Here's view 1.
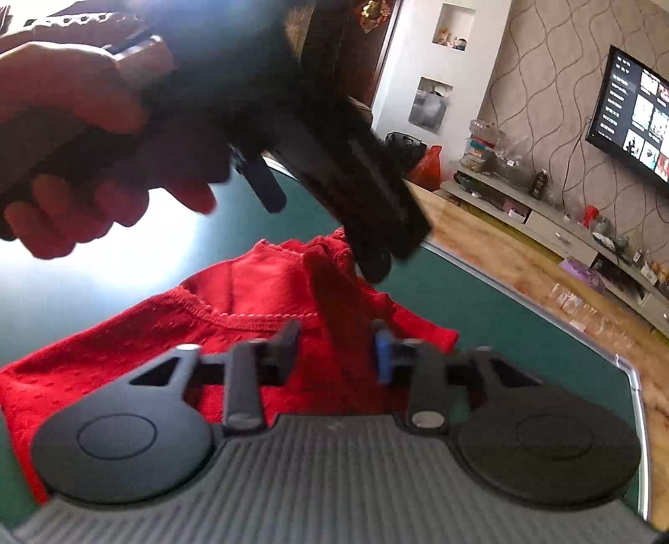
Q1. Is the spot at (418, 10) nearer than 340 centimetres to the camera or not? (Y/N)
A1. Y.

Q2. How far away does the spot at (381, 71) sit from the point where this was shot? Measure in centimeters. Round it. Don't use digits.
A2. Two hundred five centimetres.

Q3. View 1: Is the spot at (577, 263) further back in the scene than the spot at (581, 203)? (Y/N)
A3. N.

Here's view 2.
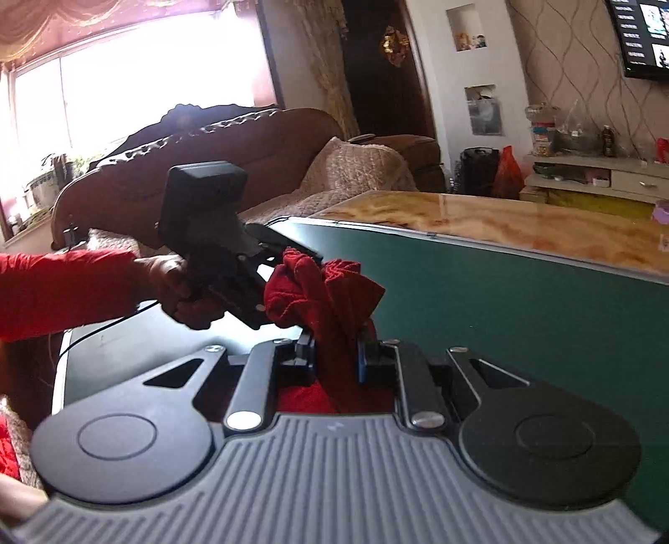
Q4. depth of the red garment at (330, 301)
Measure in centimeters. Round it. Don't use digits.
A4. Twelve centimetres.

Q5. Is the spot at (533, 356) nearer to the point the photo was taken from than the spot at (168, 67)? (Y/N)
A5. Y.

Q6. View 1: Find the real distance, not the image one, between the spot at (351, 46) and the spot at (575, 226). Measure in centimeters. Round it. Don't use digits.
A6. Two hundred thirty-six centimetres.

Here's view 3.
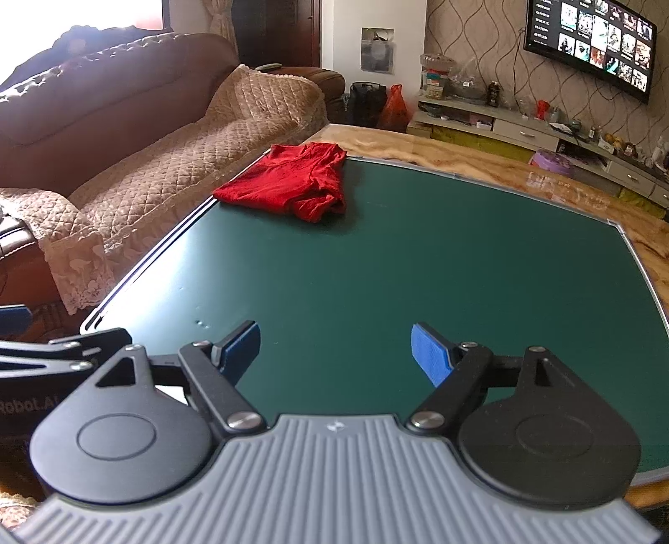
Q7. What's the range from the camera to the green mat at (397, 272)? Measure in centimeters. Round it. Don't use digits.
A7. Forty-one centimetres.

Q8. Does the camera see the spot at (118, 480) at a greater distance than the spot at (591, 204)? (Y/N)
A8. N.

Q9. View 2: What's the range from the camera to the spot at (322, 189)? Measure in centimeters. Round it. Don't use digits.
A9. One hundred fifty-two centimetres.

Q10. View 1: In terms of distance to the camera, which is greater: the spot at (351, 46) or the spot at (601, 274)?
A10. The spot at (351, 46).

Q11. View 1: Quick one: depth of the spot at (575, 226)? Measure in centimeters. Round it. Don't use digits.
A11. One hundred forty-seven centimetres.

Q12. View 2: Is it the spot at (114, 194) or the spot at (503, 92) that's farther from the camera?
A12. The spot at (503, 92).

